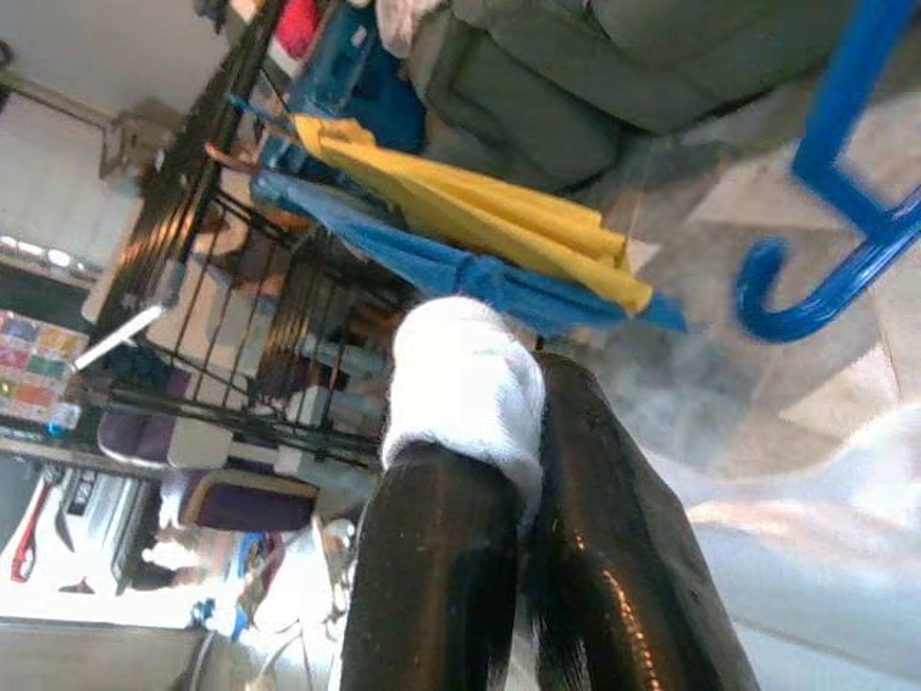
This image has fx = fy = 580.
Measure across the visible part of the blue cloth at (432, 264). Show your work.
Physical span: about 6.4 cm
Opposite edges: (422, 292), (441, 243)
Apparent span = sqrt((441 - 422)^2 + (292 - 243)^2) = 53 px
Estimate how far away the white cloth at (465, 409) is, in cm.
6.9
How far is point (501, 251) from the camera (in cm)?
84.6
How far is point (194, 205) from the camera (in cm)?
72.8
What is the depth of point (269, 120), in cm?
80.5
